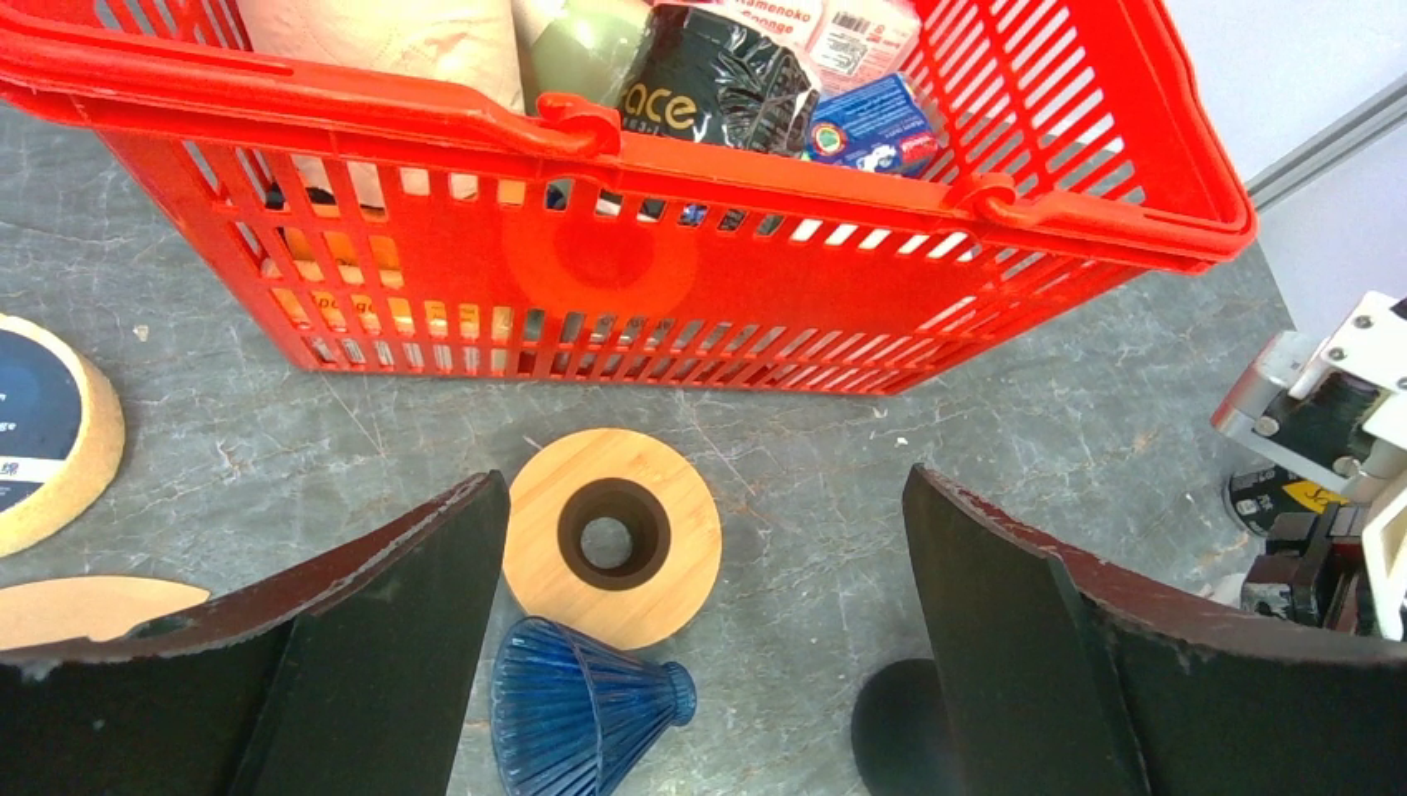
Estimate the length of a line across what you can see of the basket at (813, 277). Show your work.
True span ≈ 42.5 cm
Opposite edges: (151, 197), (1246, 197)
Span in pixels = 1246 - 151 = 1095 px
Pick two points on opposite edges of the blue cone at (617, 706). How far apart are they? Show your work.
True span ≈ 9.7 cm
Opposite edges: (491, 706), (694, 706)
Span in pixels = 694 - 491 = 203 px
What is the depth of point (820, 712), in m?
0.406
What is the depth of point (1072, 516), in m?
0.526
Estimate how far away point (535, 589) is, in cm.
35.7
